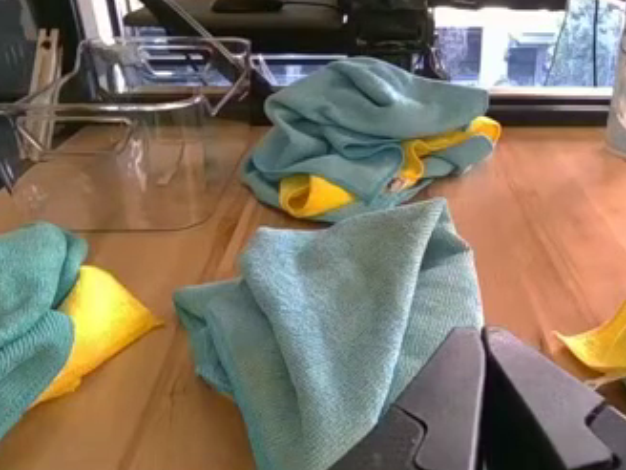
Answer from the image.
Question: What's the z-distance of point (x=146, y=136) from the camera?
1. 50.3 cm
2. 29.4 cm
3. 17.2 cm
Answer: 1.

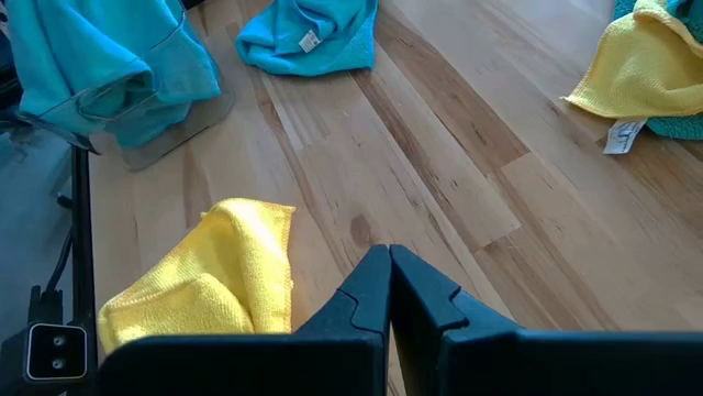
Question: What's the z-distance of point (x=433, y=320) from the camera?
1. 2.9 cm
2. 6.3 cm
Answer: 2.

